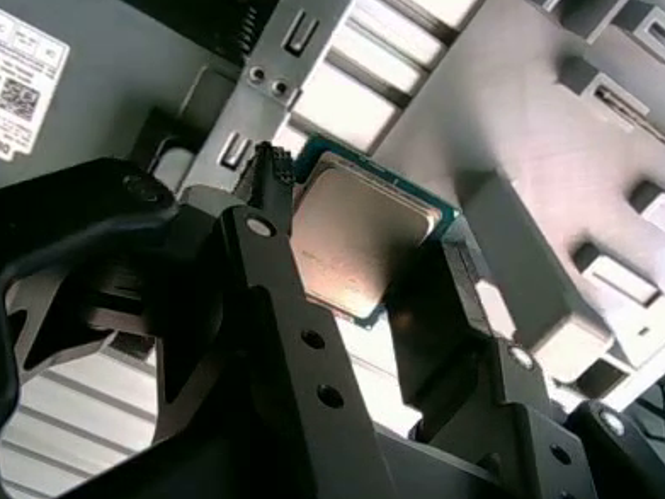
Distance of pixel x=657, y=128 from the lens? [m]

0.375

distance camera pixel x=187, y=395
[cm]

10.1

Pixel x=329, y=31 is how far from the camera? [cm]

17.6

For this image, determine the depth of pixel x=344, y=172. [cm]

14.3

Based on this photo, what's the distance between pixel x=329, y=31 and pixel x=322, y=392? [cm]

11.8

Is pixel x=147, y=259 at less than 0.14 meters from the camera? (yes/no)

Yes

